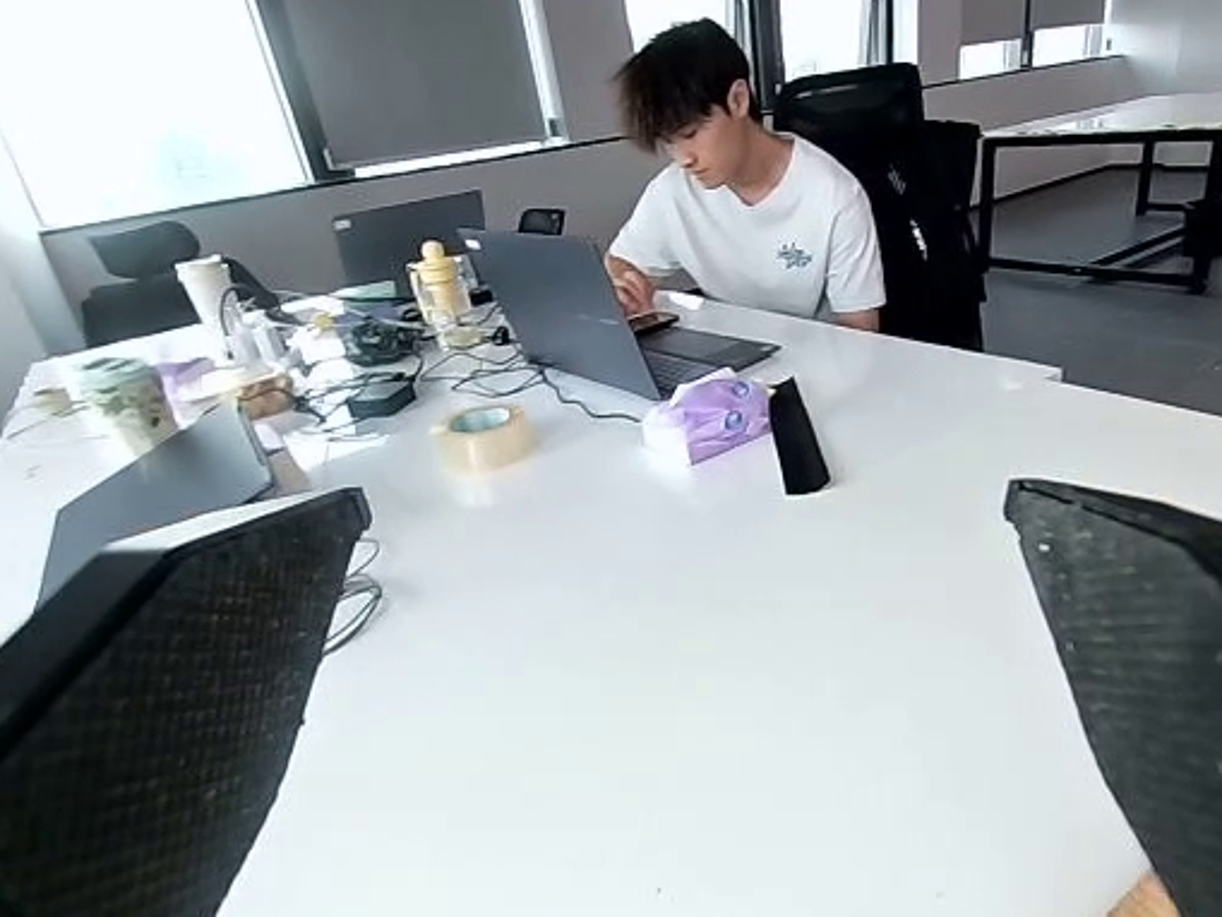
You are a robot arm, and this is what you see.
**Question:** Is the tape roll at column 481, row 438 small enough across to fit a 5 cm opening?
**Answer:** nope

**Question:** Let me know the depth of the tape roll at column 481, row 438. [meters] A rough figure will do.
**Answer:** about 0.83 m

